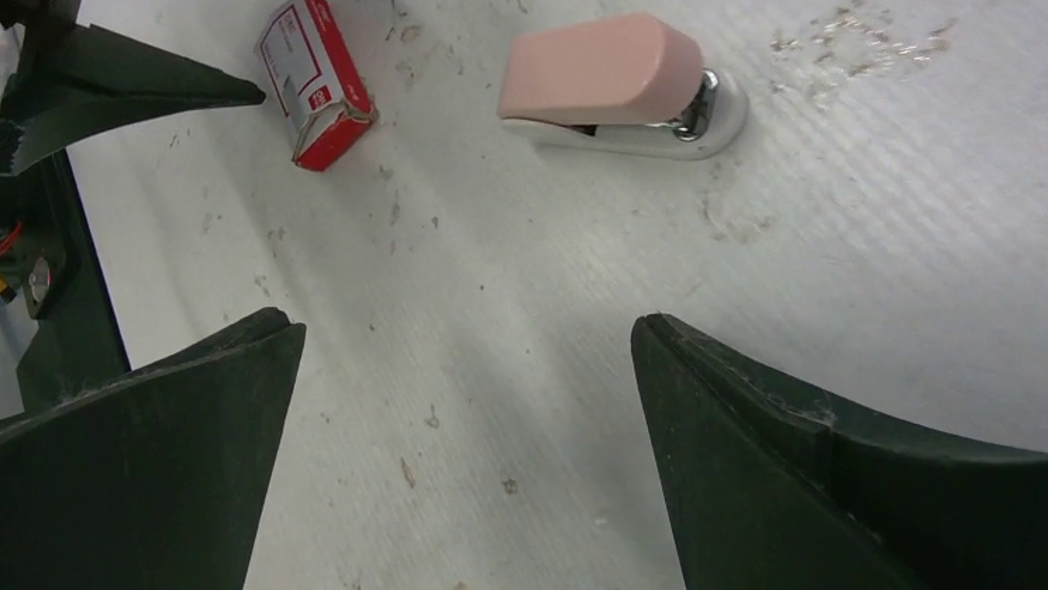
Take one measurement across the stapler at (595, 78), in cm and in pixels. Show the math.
True span ≈ 6.4 cm
Opposite edges: (506, 69), (744, 95)
Span in the image = √((744 - 506)² + (95 - 69)²) = 239 px
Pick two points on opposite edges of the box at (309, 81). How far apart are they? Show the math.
True span ≈ 3.6 cm
Opposite edges: (277, 97), (353, 62)
Span in the image = √((353 - 277)² + (97 - 62)²) = 84 px
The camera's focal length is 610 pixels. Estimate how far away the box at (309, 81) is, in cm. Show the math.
Distance from the camera = focal length × true span / span in the image = 610 × 3.6 / 84 = 26.1 cm
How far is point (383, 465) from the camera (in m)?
0.231
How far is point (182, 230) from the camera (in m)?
0.330
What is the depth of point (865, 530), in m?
0.063
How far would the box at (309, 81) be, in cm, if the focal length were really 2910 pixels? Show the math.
Distance from the camera = focal length × true span / span in the image = 2910 × 3.6 / 84 = 124.7 cm
